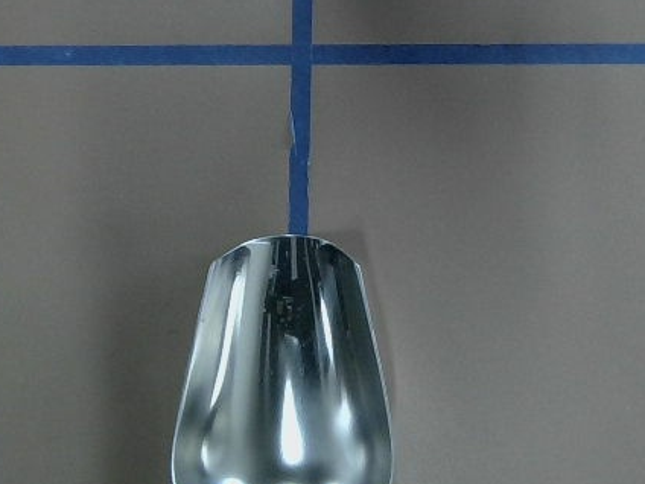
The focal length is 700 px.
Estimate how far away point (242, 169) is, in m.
0.350
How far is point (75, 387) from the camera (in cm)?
35.4
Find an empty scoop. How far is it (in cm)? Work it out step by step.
Location: (282, 414)
Opposite edges: (180, 407), (387, 407)
Apparent size = 387 - 180 = 207 px
Actual size ≈ 9.5 cm
Depth = focal length × actual size / apparent size = 700 × 9.5 / 207 = 32.1 cm
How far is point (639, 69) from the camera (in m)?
0.339
